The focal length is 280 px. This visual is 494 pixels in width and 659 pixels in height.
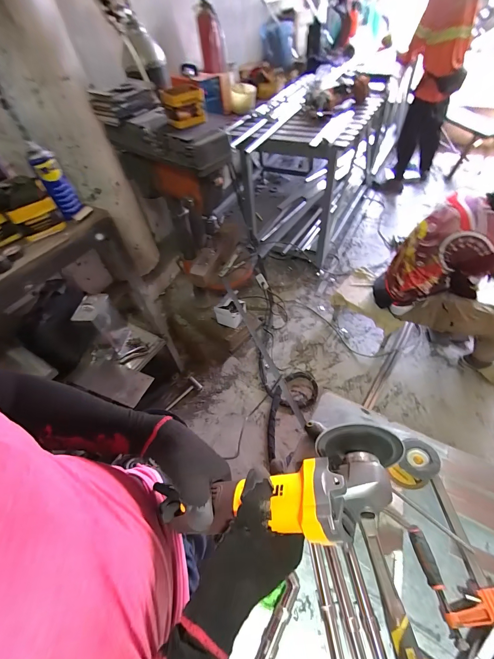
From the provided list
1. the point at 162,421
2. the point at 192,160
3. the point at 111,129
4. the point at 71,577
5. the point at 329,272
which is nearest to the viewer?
the point at 71,577

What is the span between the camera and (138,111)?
115.0 cm

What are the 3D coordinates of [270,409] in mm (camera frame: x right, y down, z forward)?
(127, 430, 1535)

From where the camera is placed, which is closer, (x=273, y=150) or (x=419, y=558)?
(x=419, y=558)

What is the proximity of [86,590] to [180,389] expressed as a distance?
149.6 cm

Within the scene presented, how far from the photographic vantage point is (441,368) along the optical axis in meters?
1.62

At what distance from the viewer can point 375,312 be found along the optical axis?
5.370ft

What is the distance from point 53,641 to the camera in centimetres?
19.1

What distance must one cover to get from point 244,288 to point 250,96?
4.306 feet

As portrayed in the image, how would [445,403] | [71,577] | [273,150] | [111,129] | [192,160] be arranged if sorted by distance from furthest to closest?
[273,150], [445,403], [111,129], [192,160], [71,577]

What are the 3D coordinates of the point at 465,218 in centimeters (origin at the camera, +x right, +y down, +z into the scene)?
(87.2, -44.4, 113.5)

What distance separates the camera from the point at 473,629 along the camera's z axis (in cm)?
39.8

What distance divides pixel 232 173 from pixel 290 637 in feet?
9.42

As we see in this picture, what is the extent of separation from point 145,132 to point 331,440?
1190 millimetres

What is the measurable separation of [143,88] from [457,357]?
2049mm

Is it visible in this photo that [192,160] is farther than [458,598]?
Yes

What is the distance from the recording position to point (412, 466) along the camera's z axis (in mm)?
518

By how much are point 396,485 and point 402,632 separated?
188mm

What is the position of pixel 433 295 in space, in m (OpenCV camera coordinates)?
(0.865, -0.156, 1.323)

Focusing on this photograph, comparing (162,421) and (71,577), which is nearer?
(71,577)

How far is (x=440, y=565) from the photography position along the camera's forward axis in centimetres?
44.1

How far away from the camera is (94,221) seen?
896 millimetres

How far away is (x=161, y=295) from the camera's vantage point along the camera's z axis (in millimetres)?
2199
